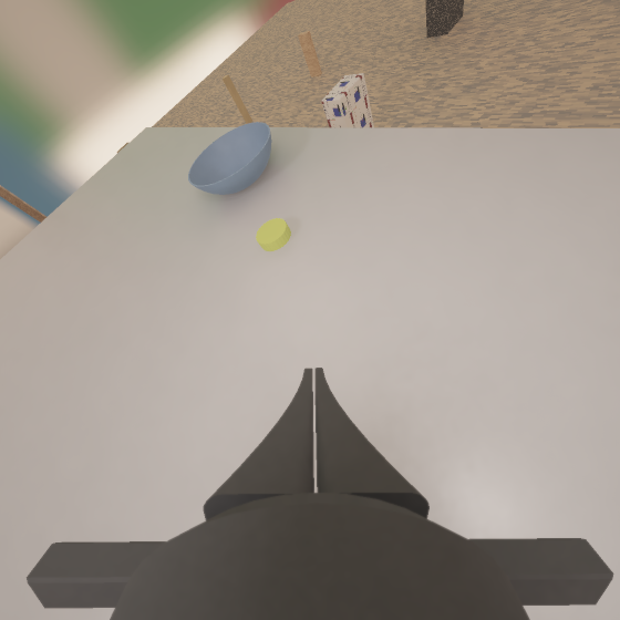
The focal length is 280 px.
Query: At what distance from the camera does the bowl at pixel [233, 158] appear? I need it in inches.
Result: 23.8in
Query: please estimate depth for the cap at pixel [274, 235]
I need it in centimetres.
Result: 41.5cm
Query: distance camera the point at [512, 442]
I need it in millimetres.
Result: 208mm
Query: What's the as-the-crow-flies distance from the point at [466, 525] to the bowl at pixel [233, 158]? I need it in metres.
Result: 0.688m
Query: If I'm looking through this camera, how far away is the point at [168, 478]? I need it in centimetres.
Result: 30.0cm
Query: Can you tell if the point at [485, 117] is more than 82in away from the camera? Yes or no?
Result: no
